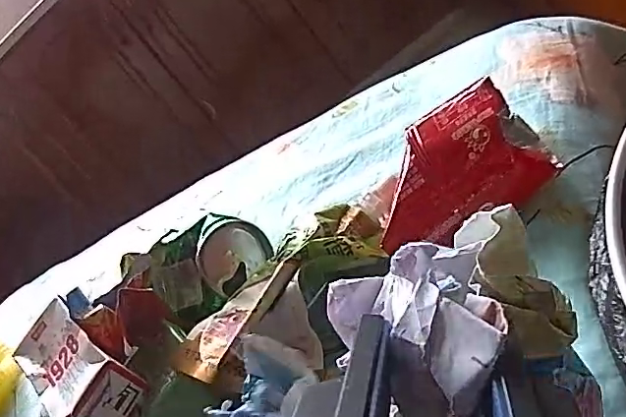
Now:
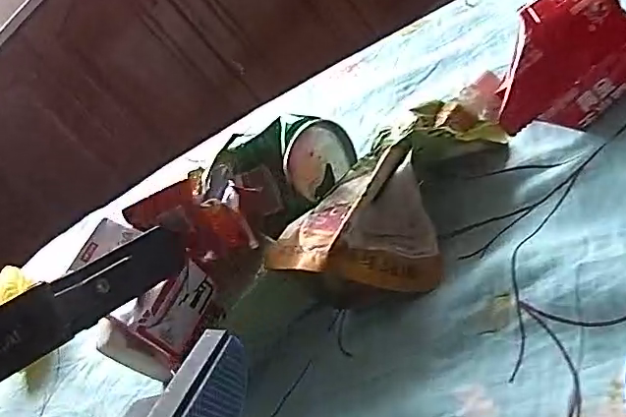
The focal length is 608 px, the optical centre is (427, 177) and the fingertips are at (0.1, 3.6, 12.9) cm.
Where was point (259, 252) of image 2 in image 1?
[170, 352]
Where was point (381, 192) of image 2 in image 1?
[271, 308]
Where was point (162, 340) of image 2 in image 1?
out of view
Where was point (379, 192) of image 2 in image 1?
[269, 308]
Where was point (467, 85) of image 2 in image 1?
[371, 189]
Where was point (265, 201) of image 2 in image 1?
[186, 293]
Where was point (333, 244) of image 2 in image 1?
[223, 357]
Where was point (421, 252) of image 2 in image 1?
[307, 366]
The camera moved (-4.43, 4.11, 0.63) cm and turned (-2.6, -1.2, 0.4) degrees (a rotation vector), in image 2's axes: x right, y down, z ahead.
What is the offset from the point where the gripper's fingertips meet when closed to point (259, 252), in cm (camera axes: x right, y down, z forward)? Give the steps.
In image 1: (170, 352)
Lens distortion: too large to triangulate
Depth by eye ≈ 27.6 cm
Right of the camera ≈ -7.9 cm
Down from the camera ≈ 3.5 cm
From the fingertips = (right, down, depth) − fingertips = (-7.9, 3.5, 27.6) − (0.1, 3.6, 12.9) = (-8.0, -0.1, 14.7) cm
Between the fingers? no
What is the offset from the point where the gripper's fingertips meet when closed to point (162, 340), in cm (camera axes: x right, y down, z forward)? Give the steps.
In image 1: out of view, so can't triangulate
Depth by eye ≈ 24.0 cm
Right of the camera ≈ -11.5 cm
Down from the camera ≈ 7.1 cm
From the fingertips = (right, down, depth) − fingertips = (-11.5, 7.1, 24.0) − (0.1, 3.6, 12.9) = (-11.6, 3.5, 11.1) cm
Between the fingers? no
